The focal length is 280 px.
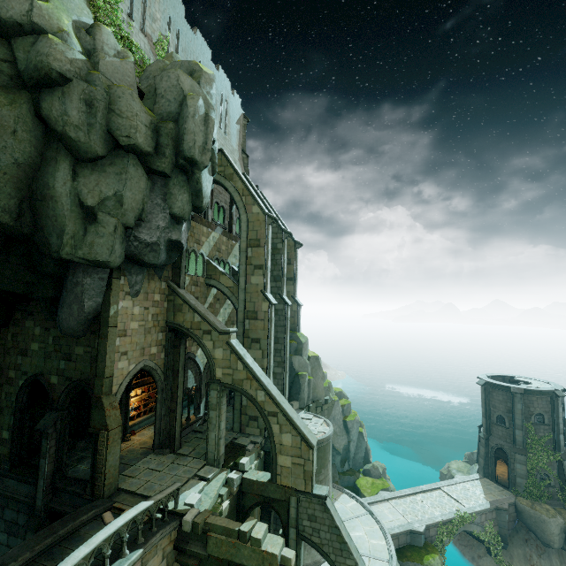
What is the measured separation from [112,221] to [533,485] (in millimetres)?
39856

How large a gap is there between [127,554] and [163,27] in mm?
28782

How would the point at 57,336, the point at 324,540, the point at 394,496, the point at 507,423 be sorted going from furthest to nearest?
the point at 507,423 → the point at 394,496 → the point at 57,336 → the point at 324,540

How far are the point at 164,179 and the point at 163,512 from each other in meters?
15.8

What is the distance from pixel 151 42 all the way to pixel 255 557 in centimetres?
2831

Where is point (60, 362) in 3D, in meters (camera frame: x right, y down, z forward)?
(-11.60, 4.13, 14.76)

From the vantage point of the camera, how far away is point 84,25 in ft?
43.8

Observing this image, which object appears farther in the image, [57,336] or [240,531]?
[57,336]

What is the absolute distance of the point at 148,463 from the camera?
15.8m

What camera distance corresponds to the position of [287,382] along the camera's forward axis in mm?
24219

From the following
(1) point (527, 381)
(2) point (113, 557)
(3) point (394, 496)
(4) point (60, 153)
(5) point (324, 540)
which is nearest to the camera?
(2) point (113, 557)

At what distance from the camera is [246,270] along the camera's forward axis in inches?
829

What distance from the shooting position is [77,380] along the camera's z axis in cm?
1419

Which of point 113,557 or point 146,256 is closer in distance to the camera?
point 113,557

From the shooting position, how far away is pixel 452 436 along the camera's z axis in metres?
71.9

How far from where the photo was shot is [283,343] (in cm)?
2414

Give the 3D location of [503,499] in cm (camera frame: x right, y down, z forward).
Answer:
(2010, 1970, 2578)

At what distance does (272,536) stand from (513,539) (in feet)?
90.6

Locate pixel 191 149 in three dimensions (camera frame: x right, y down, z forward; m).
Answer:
(-4.75, -6.96, 14.70)

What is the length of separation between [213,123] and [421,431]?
91265mm

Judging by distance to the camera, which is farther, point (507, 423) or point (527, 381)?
point (527, 381)

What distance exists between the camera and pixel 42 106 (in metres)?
11.6

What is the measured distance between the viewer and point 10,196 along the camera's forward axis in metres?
11.7
